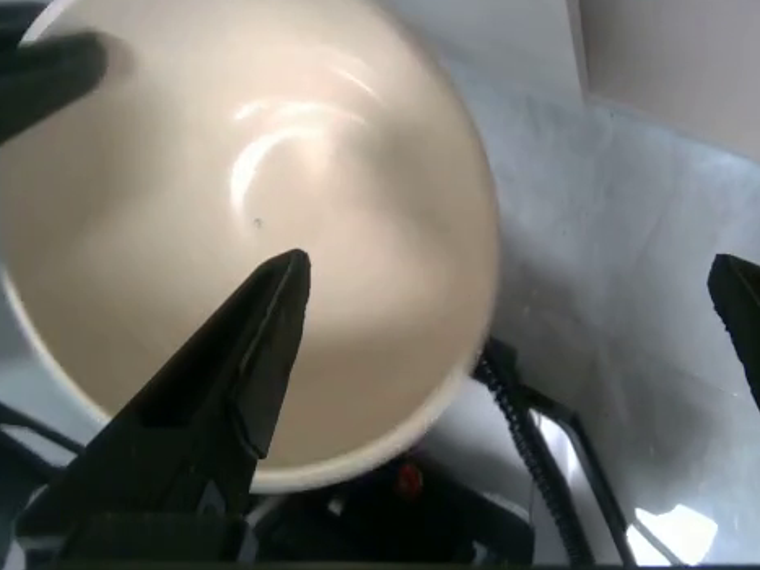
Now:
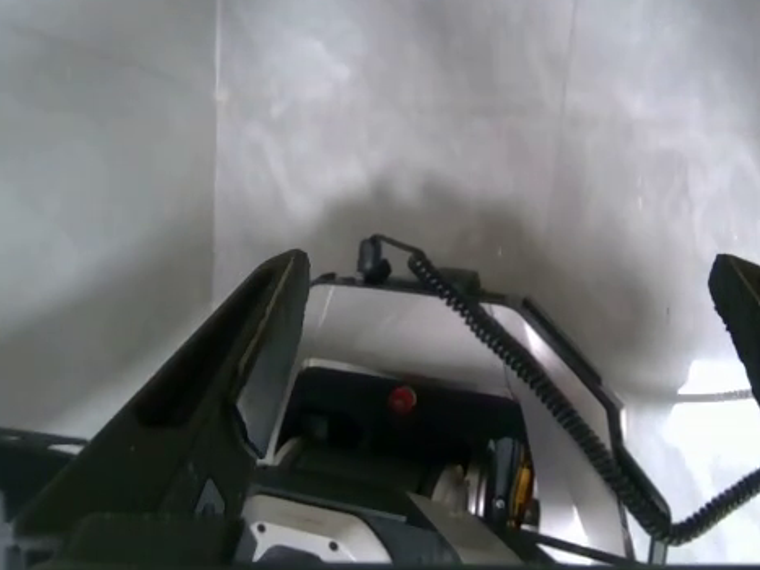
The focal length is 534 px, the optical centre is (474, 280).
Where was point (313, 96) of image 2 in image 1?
hidden
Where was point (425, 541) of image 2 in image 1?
out of view
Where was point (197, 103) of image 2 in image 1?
hidden
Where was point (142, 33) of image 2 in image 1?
hidden
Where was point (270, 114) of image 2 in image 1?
hidden
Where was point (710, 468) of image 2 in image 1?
out of view
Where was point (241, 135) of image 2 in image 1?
hidden
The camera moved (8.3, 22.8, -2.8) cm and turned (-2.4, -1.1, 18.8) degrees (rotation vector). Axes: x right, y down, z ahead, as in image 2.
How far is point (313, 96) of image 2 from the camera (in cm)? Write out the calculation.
Same point in image 1: hidden, so can't triangulate
Estimated depth ≈ 81.3 cm
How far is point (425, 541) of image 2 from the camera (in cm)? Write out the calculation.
Same point in image 1: out of view, so can't triangulate
Estimated depth ≈ 41.9 cm
